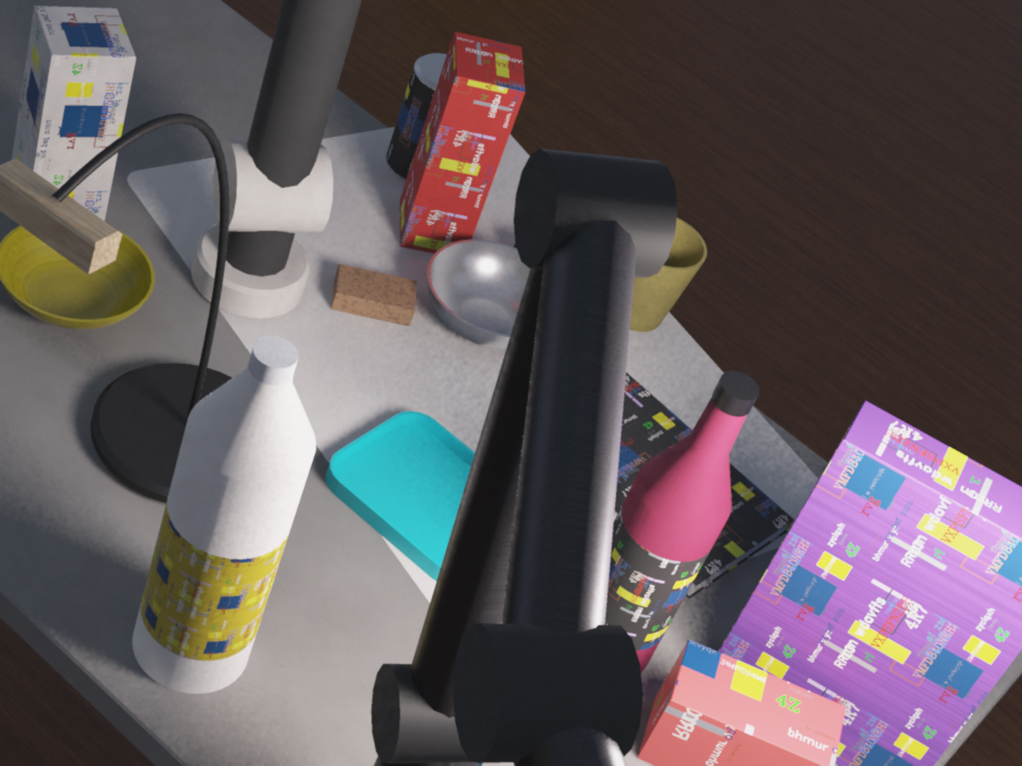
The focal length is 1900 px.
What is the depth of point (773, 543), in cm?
170.0
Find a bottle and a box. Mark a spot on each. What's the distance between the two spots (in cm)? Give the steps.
Bottle: pixel (674, 518), depth ~ 140.5 cm
Box: pixel (737, 717), depth ~ 143.6 cm
Gap across the image ~ 16.0 cm
Depth gap = 143.6 - 140.5 = 3.1 cm
Straight-line distance = sqrt(gap across the image**2 + depth gap**2) = sqrt(16.0**2 + 3.1**2) = 16.3 cm
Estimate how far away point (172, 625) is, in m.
1.36
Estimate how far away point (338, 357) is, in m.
1.71
